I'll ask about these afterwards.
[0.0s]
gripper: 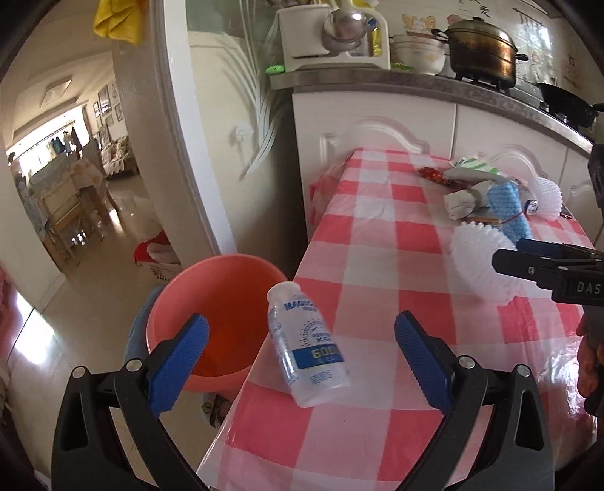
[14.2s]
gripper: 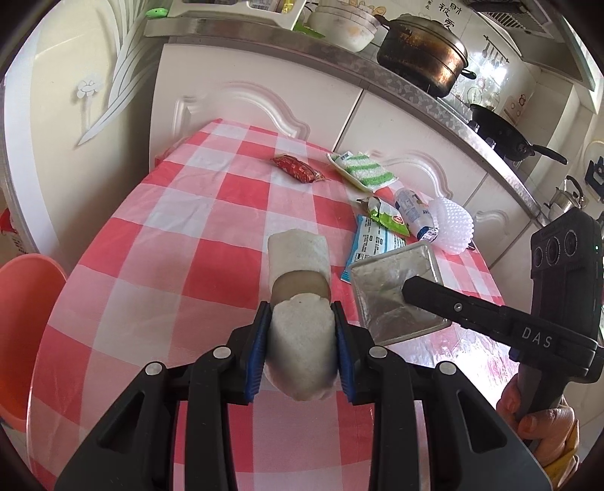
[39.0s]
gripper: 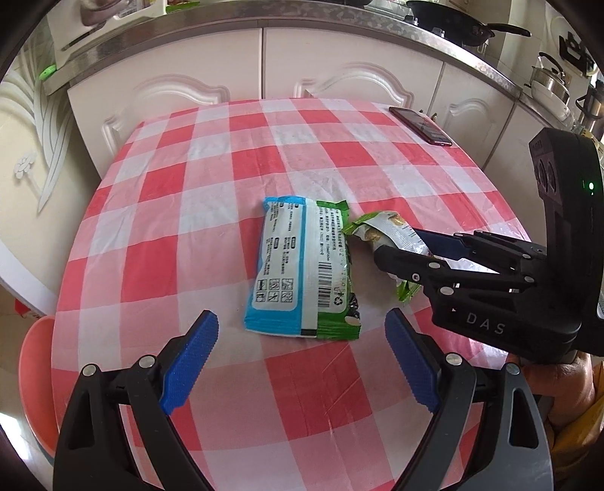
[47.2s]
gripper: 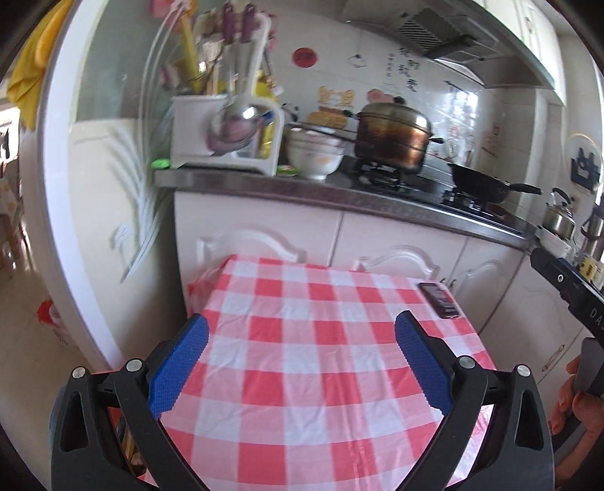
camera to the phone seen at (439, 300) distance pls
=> about 506mm
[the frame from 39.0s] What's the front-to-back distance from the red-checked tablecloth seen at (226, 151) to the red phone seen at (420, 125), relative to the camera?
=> about 88mm
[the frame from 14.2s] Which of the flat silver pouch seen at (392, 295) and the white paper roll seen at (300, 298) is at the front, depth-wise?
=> the white paper roll
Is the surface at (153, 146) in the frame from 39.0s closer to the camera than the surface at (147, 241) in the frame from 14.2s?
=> nope
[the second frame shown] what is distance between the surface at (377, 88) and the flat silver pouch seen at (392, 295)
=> about 389mm
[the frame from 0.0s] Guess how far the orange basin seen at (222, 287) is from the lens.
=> about 395mm
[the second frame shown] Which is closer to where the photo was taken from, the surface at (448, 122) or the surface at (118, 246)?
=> the surface at (118, 246)
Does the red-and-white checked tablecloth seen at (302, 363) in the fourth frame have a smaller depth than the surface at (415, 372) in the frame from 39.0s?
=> nope
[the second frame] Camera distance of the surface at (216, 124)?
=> about 357mm
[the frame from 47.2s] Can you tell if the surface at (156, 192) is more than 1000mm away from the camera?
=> nope
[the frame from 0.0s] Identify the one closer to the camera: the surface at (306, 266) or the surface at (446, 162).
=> the surface at (306, 266)
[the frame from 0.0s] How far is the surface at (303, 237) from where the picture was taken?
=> about 1039mm
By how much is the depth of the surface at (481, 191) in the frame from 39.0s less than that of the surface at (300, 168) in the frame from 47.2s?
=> 239mm
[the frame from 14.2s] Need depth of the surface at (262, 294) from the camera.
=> about 172mm
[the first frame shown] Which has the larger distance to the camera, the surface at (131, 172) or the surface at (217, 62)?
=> the surface at (131, 172)
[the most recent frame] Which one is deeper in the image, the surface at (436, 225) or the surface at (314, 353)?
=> the surface at (436, 225)
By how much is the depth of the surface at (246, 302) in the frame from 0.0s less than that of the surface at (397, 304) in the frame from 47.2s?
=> 69mm
